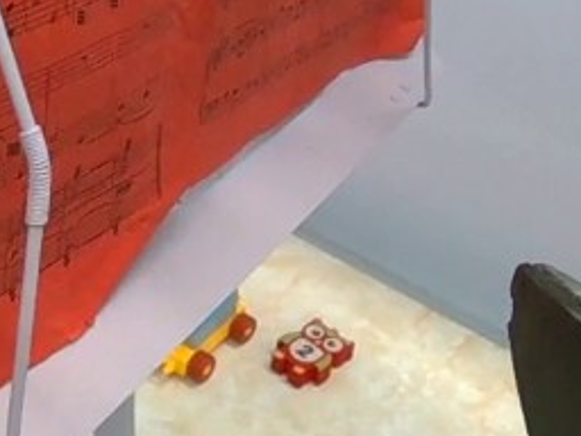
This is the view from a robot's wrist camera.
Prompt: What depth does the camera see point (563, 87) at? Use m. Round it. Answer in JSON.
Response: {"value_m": 0.87}

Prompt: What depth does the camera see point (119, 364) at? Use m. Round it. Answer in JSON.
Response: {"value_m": 0.27}

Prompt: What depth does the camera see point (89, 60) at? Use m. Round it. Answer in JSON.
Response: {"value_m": 0.24}

